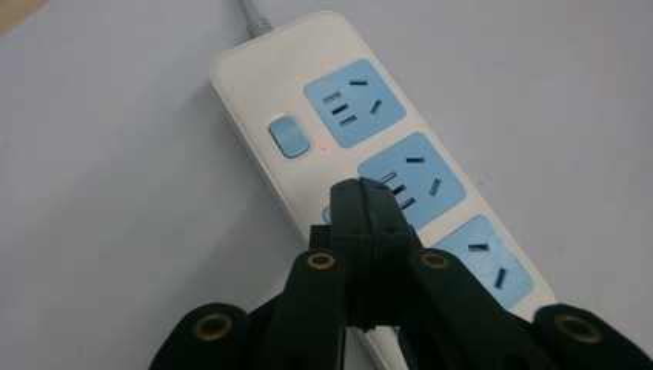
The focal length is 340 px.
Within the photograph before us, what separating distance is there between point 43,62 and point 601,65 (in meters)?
0.309

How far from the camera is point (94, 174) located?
0.502 feet

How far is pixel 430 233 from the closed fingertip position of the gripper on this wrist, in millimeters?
37

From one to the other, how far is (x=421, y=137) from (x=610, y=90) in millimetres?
142

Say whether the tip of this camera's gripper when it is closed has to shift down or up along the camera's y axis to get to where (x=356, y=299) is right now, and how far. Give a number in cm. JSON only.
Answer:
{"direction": "down", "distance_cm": 2.0}

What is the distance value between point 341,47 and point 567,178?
13.6 cm

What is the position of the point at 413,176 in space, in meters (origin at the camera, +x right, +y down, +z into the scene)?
(0.035, -0.004, 0.136)

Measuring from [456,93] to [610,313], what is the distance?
5.13 inches

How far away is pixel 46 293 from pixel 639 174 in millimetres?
293

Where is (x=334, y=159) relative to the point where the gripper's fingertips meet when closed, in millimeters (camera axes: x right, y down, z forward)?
(-6, -18, 21)

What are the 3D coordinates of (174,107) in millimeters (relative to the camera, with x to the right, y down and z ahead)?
(-76, -39, 166)

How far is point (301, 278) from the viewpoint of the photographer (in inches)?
2.59

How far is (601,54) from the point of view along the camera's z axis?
0.662 ft

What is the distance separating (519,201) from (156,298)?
0.177m

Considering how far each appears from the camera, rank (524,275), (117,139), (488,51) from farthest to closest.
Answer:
(488,51) → (117,139) → (524,275)

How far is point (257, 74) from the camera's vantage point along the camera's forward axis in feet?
0.470

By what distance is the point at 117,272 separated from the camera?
0.467 ft

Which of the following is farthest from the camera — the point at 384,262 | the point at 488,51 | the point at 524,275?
the point at 488,51

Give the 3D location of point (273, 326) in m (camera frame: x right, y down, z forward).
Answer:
(-0.009, 0.023, 0.054)

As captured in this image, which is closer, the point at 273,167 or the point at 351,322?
the point at 351,322

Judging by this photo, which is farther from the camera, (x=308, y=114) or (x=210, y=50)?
(x=210, y=50)

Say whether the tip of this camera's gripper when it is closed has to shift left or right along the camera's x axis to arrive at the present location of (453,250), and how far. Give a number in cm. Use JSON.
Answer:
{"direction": "right", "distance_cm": 3.9}

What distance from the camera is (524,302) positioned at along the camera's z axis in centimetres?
12.5

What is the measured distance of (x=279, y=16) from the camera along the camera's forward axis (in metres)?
0.189

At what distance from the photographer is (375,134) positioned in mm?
139

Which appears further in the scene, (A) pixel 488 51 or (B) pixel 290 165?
(A) pixel 488 51

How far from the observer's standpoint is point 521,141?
0.588 ft
